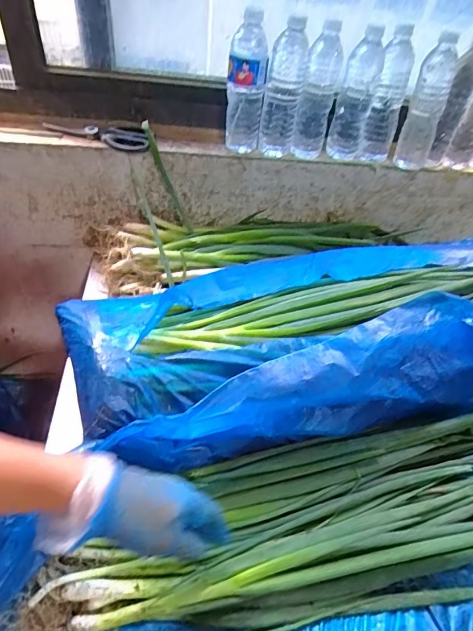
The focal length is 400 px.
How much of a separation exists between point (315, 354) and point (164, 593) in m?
0.30

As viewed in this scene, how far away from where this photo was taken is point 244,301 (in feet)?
1.78

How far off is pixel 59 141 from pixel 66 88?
0.10 m

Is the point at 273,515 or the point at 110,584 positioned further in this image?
the point at 273,515

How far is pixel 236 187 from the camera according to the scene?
804mm

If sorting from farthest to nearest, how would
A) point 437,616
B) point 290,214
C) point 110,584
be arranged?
1. point 290,214
2. point 437,616
3. point 110,584

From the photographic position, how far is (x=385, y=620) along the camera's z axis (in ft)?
1.48

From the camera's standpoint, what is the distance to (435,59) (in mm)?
699

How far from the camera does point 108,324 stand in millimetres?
501

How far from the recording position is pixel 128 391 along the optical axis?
1.492 feet

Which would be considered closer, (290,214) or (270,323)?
(270,323)

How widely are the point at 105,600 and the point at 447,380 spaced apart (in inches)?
18.56

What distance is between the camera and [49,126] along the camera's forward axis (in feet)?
2.50

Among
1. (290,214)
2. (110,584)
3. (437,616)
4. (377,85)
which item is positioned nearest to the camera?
(110,584)

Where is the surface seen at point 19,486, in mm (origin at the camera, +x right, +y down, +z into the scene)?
(-157, 123, 289)

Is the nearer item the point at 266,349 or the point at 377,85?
the point at 266,349

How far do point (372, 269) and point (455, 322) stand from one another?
13.4 centimetres

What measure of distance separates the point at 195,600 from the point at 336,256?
0.48m

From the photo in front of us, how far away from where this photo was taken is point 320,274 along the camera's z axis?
57.4 centimetres

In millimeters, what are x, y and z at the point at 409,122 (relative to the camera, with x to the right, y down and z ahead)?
(335, -374, 776)

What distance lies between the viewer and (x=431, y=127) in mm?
753

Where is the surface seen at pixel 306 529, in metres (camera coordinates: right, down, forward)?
(0.081, 0.249, 0.467)

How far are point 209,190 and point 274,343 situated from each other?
44.8cm
